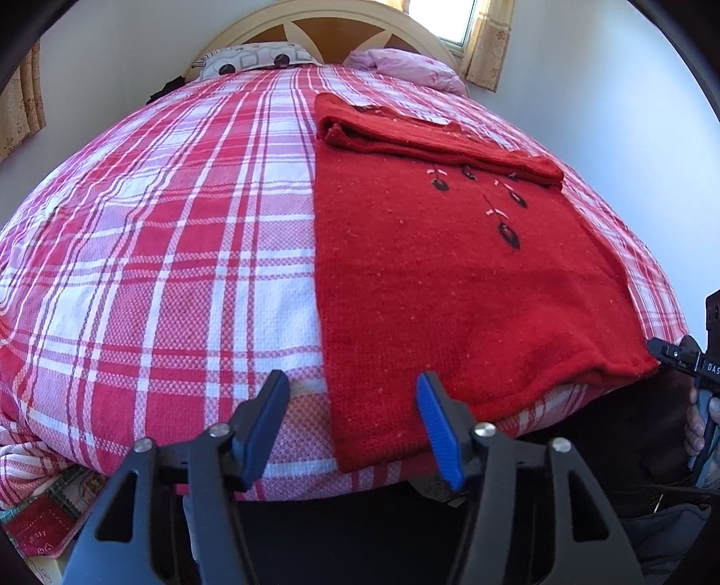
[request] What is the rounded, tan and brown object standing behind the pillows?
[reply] It is the headboard of the bed.
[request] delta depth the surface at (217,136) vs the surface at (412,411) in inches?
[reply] How much farther the surface at (217,136) is than the surface at (412,411) from the camera: 6.9 inches.
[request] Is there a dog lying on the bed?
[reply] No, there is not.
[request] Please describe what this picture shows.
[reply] The picture shows a wide-angle view of a bed with a checked cover, on which a red knitted garment is laid out, with dark gripper fingers in the foreground.
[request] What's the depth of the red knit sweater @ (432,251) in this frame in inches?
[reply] The estimated depth of the red knit sweater @ (432,251) from the camera is 7.1 inches.
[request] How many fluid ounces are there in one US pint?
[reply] 16 US fluid ounces.
